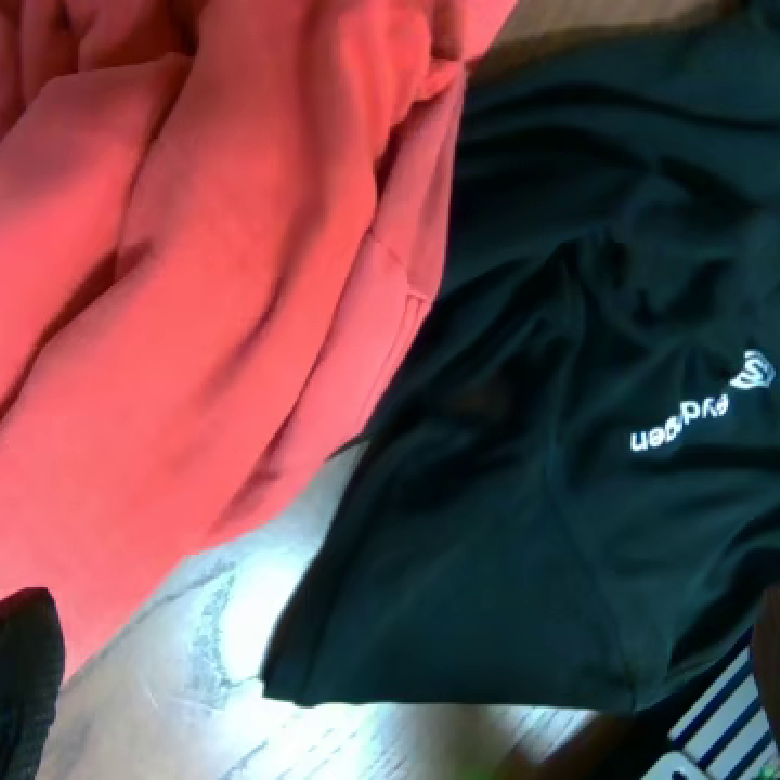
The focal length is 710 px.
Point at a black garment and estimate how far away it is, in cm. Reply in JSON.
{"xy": [757, 185], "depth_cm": 29.3}
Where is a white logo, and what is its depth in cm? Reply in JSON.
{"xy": [757, 378], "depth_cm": 31.3}
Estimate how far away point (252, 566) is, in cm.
29.5
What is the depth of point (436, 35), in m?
0.255
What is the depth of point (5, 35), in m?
0.239
